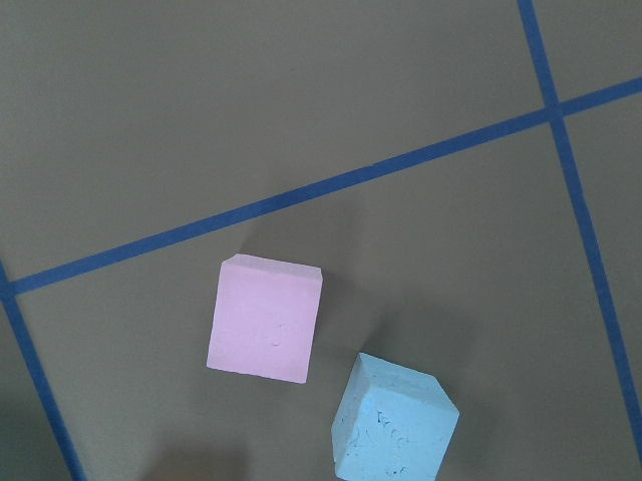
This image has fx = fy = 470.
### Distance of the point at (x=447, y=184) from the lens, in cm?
Roughly 32.1 cm from the viewpoint.

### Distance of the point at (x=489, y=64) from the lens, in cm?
Roughly 31.4 cm from the viewpoint.

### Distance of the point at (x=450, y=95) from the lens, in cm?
Roughly 31.5 cm from the viewpoint.

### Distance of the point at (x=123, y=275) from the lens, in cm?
Roughly 31.9 cm from the viewpoint.

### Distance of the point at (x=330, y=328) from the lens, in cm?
Roughly 32.7 cm from the viewpoint.

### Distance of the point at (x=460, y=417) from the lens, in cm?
Roughly 33.6 cm from the viewpoint.

